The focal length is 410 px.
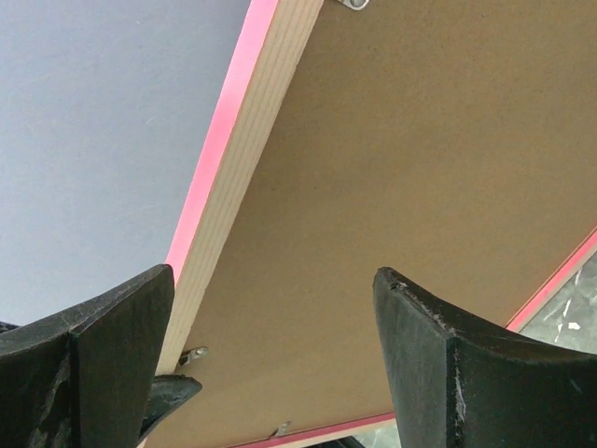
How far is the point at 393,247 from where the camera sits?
0.232 metres

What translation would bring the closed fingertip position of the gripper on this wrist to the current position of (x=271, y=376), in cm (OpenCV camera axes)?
(-0.9, 8.3, 11.9)

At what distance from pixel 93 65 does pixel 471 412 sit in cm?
60.4

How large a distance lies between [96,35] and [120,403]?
562 millimetres

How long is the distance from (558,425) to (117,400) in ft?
0.305

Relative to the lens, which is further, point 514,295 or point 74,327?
point 514,295

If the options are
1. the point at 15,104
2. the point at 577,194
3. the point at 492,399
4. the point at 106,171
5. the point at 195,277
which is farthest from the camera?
the point at 106,171

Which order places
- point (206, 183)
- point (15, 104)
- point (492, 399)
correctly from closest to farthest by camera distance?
point (492, 399)
point (206, 183)
point (15, 104)

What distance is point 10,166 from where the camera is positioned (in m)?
0.501

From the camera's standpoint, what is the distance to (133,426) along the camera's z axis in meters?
0.110

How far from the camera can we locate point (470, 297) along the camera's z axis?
11.93 inches

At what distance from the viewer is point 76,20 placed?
505 millimetres

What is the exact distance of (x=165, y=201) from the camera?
2.130 feet

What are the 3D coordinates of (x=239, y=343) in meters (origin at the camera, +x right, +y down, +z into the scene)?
(-0.033, 0.066, 0.225)

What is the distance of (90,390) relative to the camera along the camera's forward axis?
0.280 ft

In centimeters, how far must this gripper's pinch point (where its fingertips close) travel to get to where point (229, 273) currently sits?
4.4

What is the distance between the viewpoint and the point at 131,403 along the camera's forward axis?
10.9 cm

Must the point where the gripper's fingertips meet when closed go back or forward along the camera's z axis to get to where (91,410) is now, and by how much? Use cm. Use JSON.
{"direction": "back", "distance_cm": 6.3}

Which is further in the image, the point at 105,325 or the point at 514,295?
the point at 514,295

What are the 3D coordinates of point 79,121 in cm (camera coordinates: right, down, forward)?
(-29.7, -13.9, 53.8)

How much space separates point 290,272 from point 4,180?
18.82 inches

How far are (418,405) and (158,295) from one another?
8.3 centimetres

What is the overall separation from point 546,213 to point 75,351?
0.950ft

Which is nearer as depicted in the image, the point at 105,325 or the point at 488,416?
the point at 488,416

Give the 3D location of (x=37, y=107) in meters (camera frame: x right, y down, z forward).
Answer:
(-0.333, -0.148, 0.503)

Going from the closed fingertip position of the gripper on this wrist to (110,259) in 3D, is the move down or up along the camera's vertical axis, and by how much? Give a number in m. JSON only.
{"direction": "down", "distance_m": 0.038}

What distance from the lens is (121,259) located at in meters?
0.629
